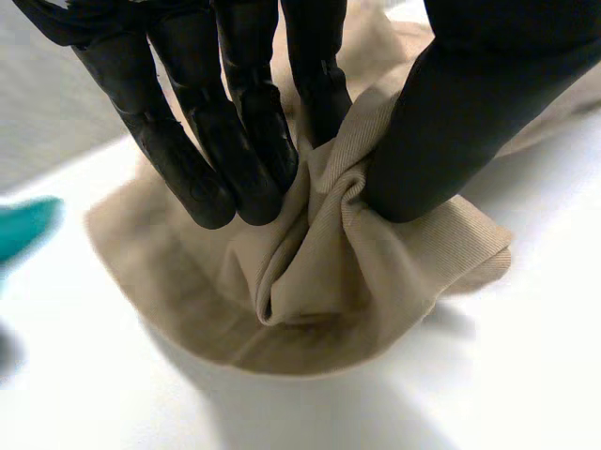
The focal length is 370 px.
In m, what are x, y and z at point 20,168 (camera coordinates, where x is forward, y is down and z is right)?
(0.503, -0.083, -0.388)

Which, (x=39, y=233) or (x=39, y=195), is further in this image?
(x=39, y=195)

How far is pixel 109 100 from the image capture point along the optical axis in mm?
531

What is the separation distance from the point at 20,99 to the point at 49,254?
311mm

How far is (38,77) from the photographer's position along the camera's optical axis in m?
0.478

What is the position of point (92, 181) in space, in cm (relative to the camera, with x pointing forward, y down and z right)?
(46.1, -5.9, -26.3)

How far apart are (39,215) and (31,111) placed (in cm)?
22.5

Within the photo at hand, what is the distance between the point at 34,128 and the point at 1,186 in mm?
91

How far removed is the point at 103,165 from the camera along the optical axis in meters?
0.503

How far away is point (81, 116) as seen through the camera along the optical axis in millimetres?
519

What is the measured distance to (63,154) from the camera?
52.4 centimetres

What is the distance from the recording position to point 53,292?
25.4cm

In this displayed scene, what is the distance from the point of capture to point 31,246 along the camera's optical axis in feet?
1.002

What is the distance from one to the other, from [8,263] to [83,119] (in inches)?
12.11

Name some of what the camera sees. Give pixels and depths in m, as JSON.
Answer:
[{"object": "teal scrap", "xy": [23, 230], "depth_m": 0.326}]

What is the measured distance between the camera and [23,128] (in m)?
0.489
